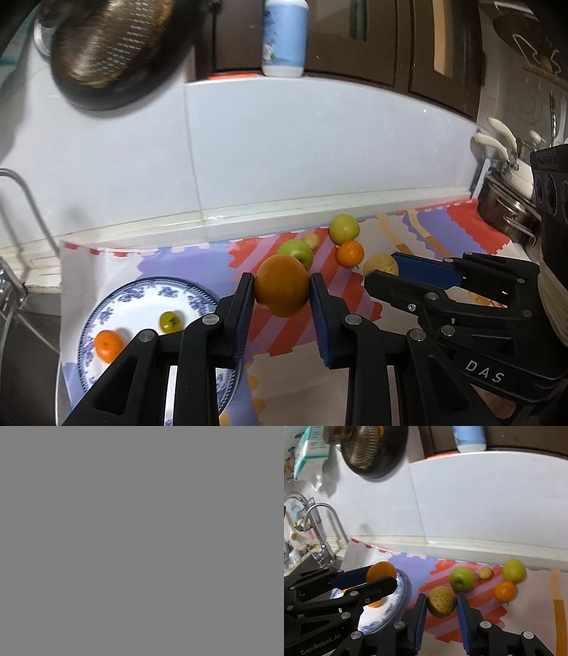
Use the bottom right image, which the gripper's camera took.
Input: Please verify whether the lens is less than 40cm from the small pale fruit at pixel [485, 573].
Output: yes
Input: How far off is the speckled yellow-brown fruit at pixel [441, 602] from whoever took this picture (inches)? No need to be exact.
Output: 4in
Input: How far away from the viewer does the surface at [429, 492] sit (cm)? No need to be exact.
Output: 30cm
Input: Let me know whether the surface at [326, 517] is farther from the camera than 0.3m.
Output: yes
